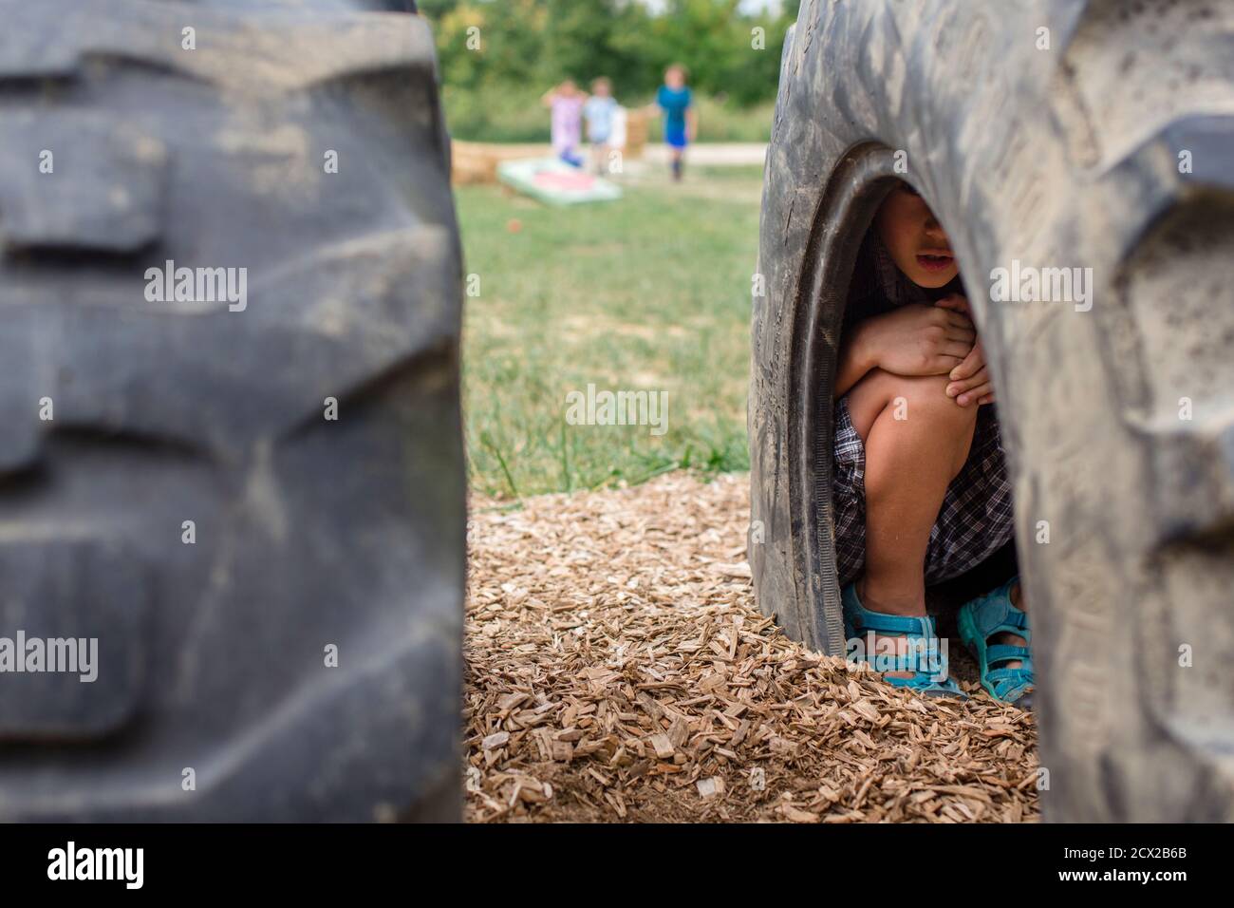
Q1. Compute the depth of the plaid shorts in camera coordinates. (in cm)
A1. 229 centimeters.

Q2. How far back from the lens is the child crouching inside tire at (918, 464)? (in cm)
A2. 217 centimeters.

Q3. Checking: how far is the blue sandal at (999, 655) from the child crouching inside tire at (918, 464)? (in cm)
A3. 26 centimeters.

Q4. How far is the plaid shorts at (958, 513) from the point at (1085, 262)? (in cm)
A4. 88 centimeters.

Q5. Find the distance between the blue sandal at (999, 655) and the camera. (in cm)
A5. 223 centimeters.

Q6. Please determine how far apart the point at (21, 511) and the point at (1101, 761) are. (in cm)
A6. 84 centimeters.

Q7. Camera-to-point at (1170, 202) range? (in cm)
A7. 140 centimeters.

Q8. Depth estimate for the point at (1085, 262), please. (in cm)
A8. 144 centimeters.

